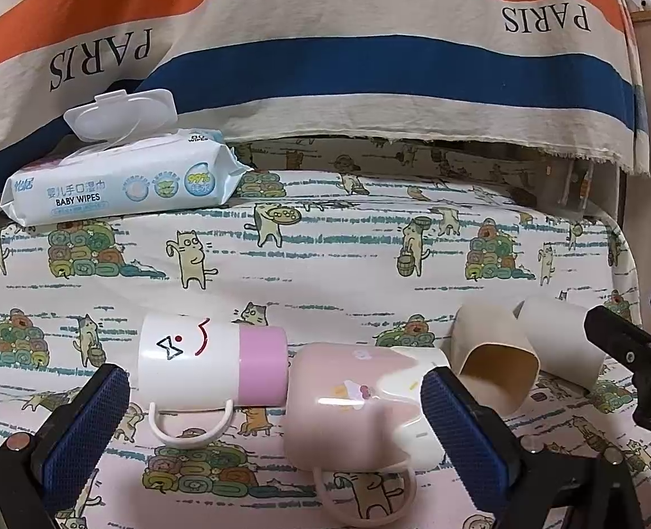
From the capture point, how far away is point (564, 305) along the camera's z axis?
0.304 metres

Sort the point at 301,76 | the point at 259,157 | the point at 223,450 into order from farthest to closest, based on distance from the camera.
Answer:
the point at 259,157
the point at 301,76
the point at 223,450

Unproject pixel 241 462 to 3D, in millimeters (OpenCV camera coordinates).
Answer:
(-51, 132, 200)

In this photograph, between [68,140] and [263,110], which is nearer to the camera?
[68,140]

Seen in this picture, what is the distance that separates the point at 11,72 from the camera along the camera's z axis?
152 mm

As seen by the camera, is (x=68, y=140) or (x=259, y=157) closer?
(x=68, y=140)

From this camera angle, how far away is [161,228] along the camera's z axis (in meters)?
0.255

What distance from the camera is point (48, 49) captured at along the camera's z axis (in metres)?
0.167

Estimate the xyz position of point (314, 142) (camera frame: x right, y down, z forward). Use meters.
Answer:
(-0.011, -0.149, 0.408)

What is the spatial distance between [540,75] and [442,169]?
20.5cm

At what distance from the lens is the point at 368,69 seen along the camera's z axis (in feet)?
1.013

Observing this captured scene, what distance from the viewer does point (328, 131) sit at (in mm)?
340

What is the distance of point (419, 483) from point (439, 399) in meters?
0.140

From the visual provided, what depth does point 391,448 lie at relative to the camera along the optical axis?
17.1 centimetres

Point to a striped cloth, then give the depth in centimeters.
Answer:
(275, 30), 27.7 centimeters

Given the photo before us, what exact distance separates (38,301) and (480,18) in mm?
550

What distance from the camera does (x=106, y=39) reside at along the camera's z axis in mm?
218

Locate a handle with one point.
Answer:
(325, 504)

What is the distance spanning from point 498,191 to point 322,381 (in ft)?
1.317
